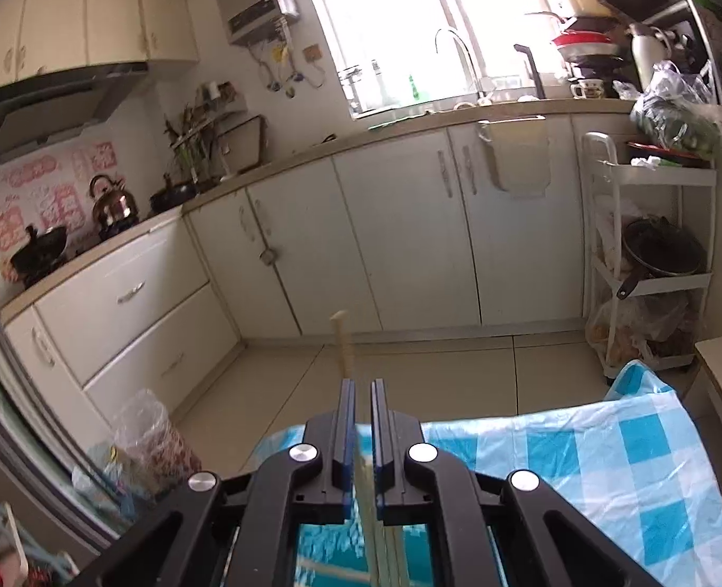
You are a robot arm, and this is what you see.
Operator: Estimate the distance between the camera and the spot at pixel (370, 148). A rough figure will do.
Robot: 96 centimetres
Operator: Would you say the spot at pixel (141, 227) sits under 200 centimetres away from the camera?
Robot: yes
Operator: Range to the spot at pixel (367, 245)? A rough figure will do.
Robot: 113 centimetres
Operator: Say the depth of the spot at pixel (268, 204). A rough figure will do.
Robot: 117 centimetres
